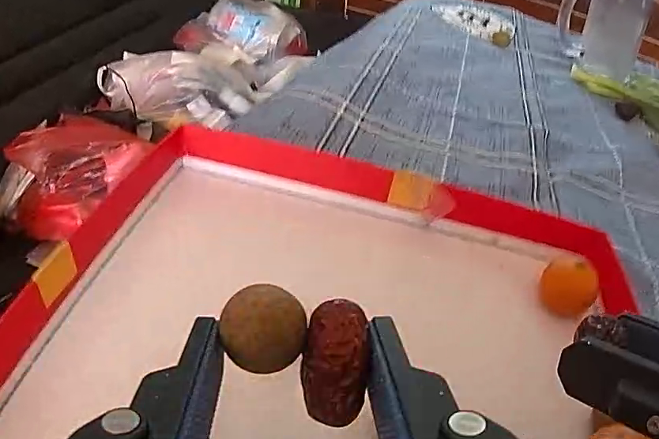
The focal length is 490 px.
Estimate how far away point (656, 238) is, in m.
0.278
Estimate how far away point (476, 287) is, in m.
0.231
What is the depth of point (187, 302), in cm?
20.5
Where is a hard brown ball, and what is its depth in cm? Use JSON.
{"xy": [262, 328], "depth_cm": 10.7}
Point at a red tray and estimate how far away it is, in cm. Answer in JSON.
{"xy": [107, 243], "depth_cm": 21.7}
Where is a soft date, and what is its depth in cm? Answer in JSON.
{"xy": [336, 373], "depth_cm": 10.4}
